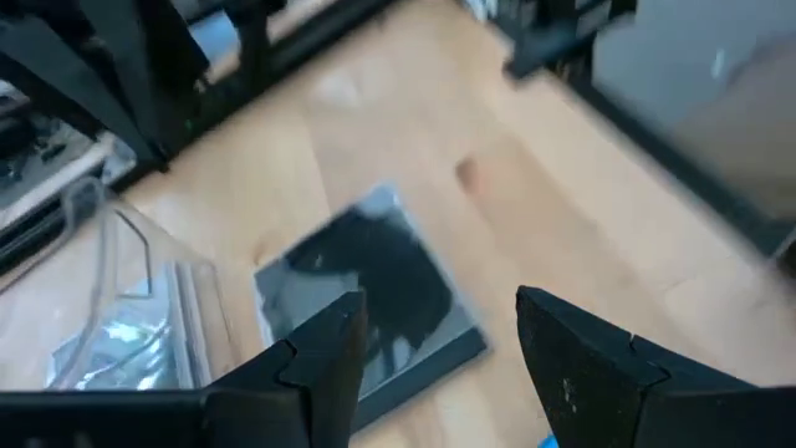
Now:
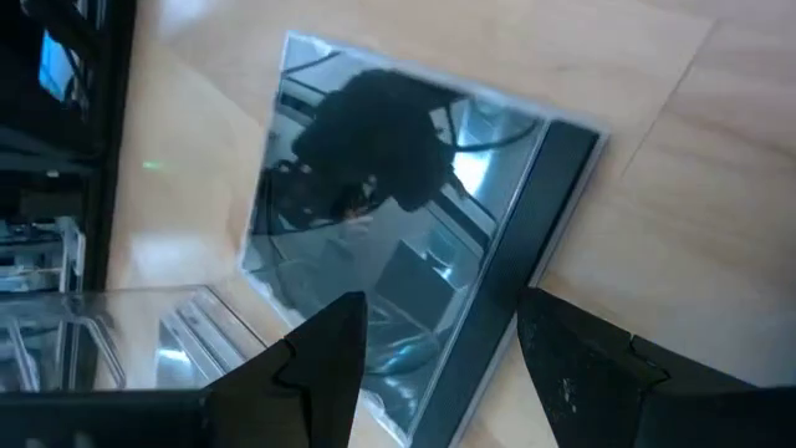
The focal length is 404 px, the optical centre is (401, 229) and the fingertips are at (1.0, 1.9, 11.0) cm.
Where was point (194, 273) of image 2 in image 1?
[205, 249]
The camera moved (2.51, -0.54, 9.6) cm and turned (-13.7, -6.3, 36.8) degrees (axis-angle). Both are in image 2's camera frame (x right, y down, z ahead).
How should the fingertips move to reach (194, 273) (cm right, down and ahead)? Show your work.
Match in image 1: (205, 249)
Lens distortion: small
Without the rotation = (205, 249) rotated by (13.7, 6.3, -36.8) degrees = (276, 254)
Parallax in x = 276 - 194 = 82 px
Pixels from centre = 276 - 401 = -125 px
Depth = (focal length * move right - pixels from centre * move ahead) / parallax = (404 * 2.51 - (-125) * 9.6) / 82 = (1014.04 - (-1200)) / 82 = 2214.04 / 82 = 27.0 cm
Right of the camera = (x - centre x) * depth / focal length = (194 - 401) * 27.0 / 404 = -13.8 cm
Down from the camera = (y - centre y) * depth / focal length = (273 - 229) * 27.0 / 404 = 2.9 cm
Offset = (right, down, depth) - fingertips = (-13.8, 2.9, 27.0) - (1.0, 1.9, 11.0) = (-14.8, 1.0, 16.0) cm
Would the fingertips close on that exact spot? no
